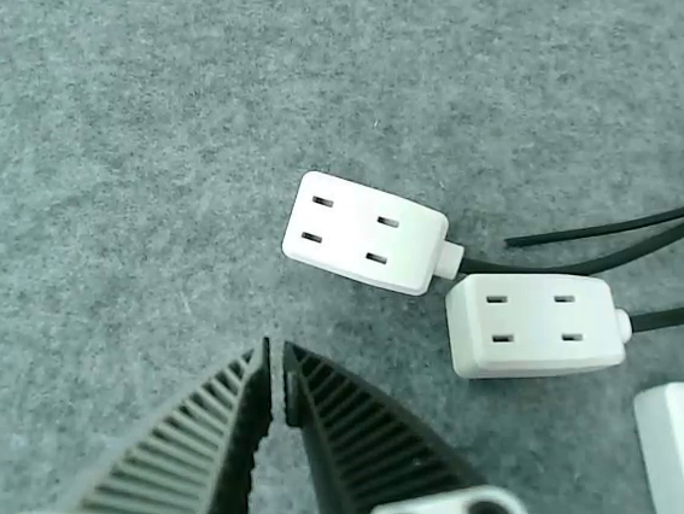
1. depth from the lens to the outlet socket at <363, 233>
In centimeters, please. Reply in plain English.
In camera coordinates, the outlet socket at <363, 233> has a depth of 17.2 cm.
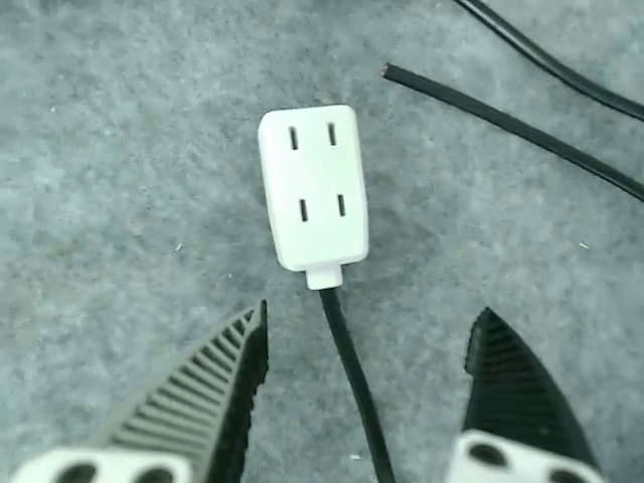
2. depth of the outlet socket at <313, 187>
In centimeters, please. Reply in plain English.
In camera coordinates, the outlet socket at <313, 187> has a depth of 14.0 cm.
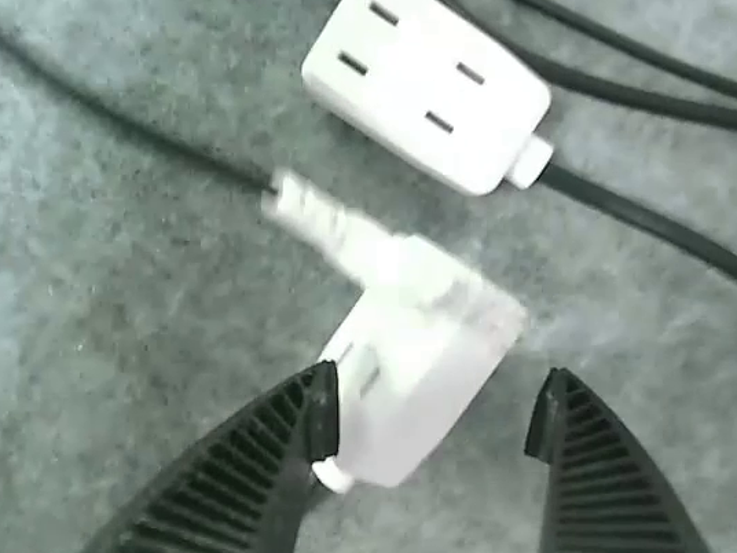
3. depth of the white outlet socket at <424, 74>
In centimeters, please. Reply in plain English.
In camera coordinates, the white outlet socket at <424, 74> has a depth of 12.9 cm.
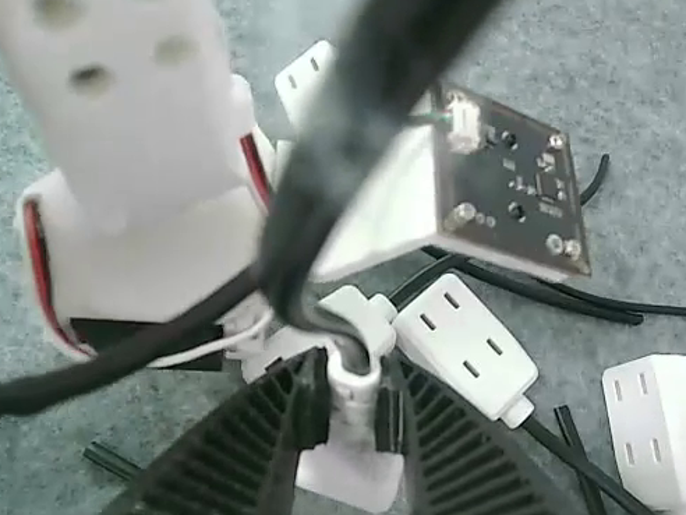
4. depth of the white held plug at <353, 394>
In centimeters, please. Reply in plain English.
In camera coordinates, the white held plug at <353, 394> has a depth of 12.2 cm.
